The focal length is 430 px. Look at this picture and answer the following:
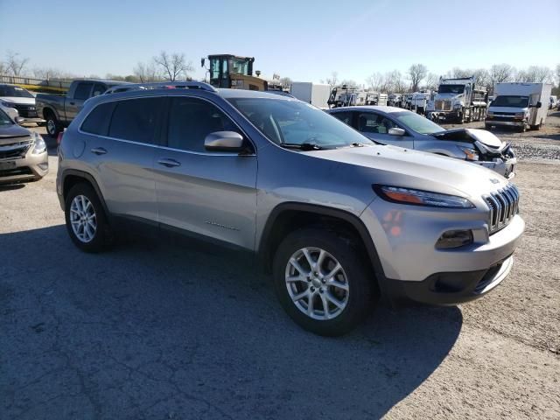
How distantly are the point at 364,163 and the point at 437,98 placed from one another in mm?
33777

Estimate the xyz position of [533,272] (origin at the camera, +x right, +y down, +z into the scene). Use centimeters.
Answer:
(272, 67, 458)

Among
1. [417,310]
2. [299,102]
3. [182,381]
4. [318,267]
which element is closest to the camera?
[182,381]

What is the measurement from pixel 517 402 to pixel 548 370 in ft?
1.63

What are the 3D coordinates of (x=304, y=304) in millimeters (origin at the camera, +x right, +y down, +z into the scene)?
(195, 737, 3342)

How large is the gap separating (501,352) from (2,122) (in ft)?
31.2

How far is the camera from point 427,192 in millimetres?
2824

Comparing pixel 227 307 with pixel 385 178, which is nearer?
pixel 385 178

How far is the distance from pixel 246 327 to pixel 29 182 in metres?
7.42

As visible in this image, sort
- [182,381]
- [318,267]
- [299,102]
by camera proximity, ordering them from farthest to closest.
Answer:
[299,102]
[318,267]
[182,381]

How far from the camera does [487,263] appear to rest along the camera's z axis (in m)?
2.85

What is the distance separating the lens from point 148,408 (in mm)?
2469

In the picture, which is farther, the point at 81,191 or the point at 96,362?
the point at 81,191

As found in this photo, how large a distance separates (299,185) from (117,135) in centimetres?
249

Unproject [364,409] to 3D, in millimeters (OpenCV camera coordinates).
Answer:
(495, 1168, 2502)

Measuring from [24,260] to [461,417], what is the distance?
4.51m

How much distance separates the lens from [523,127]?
88.6 feet

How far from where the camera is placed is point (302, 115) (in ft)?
13.9

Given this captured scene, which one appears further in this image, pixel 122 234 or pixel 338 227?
pixel 122 234

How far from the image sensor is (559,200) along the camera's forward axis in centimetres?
814

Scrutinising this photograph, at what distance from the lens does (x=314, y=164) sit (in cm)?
319

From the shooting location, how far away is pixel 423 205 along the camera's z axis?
277 centimetres

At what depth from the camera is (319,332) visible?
3236 mm
